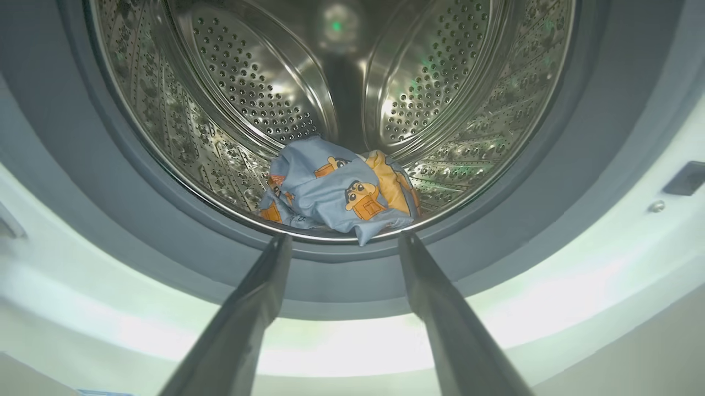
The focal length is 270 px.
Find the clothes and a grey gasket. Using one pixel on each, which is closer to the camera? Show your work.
Clothes: pixel (339, 190), depth ~ 28.2 cm
Grey gasket: pixel (137, 214), depth ~ 15.6 cm
Depths: 15.6 < 28.2
Answer: grey gasket
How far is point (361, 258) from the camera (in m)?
0.25
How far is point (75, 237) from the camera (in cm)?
12.7
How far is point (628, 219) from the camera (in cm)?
15.5
